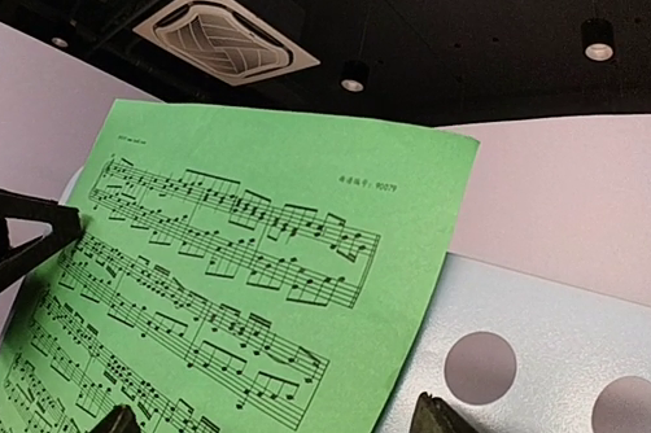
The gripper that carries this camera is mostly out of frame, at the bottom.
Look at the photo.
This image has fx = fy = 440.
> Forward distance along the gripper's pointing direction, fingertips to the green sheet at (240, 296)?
58 millimeters
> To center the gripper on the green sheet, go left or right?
left
